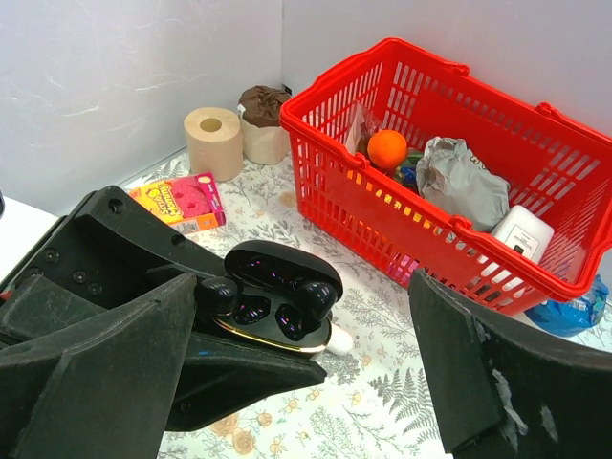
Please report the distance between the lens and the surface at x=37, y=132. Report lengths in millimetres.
611
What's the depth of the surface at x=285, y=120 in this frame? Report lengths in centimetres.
53.2
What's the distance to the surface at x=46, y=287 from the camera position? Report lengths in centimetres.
13.8
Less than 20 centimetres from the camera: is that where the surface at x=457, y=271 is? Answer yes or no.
No
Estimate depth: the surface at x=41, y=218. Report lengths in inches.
6.5
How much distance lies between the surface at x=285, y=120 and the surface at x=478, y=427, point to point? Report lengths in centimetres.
49.3
